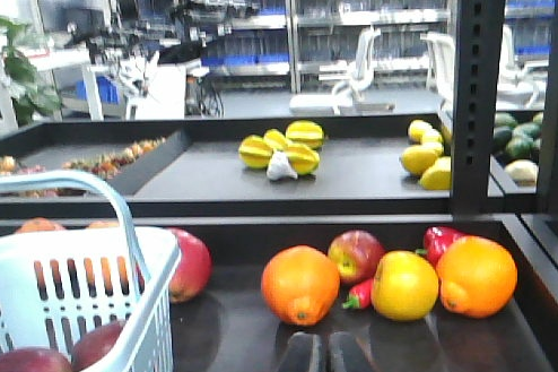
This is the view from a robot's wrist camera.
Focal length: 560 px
1. Rotate the picture so its right edge becomes the top. Is the orange at x=301, y=280 now above or below the yellow fruit at x=404, y=295?
below
2. A robot computes the horizontal offset from the red apple to the yellow fruit at x=404, y=295 in image pixels, with x increasing rightward. Is that offset positive or negative?
positive
3. If the gripper is at the image centre, which way, left or right, must it move in the image to reach the red apple?
left
